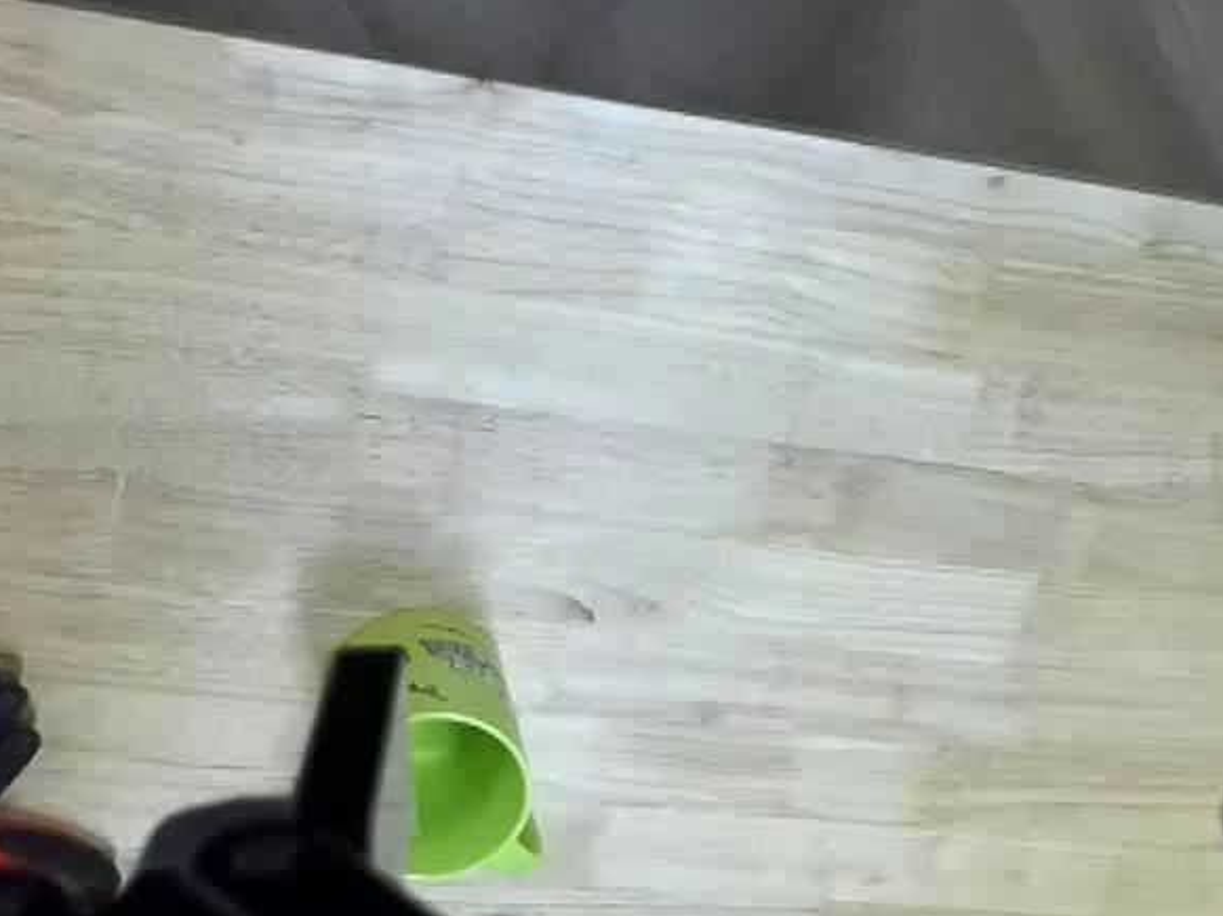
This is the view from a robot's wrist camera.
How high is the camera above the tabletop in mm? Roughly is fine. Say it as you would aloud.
six hundred forty-three millimetres
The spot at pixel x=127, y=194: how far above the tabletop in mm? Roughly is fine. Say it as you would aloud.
zero millimetres
